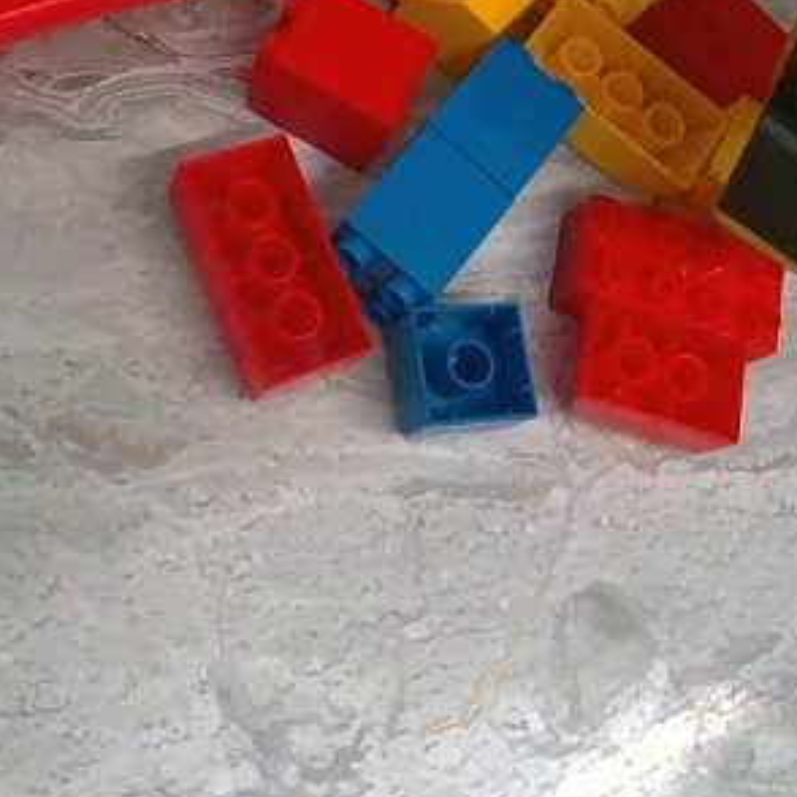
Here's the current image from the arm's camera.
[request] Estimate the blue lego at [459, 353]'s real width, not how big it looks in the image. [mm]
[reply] ~37 mm.
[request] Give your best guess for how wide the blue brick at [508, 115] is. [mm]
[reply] ~31 mm.
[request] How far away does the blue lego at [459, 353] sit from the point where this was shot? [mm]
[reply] ~286 mm.
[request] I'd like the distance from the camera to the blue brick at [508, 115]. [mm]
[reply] ~295 mm.
